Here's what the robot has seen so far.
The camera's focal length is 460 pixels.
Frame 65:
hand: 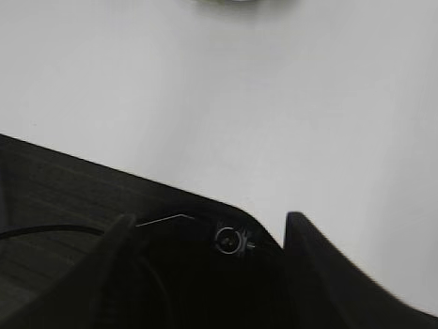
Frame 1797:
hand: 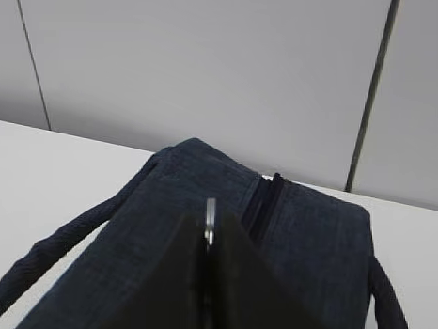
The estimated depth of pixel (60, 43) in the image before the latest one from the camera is 36.7 centimetres.
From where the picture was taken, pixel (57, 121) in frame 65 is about 36.5 centimetres away.
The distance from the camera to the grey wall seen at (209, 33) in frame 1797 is 47.8 centimetres.
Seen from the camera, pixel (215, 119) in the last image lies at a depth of 54.3 centimetres.
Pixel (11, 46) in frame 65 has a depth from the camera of 38.2 centimetres.
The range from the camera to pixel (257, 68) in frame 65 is 31.4 centimetres.
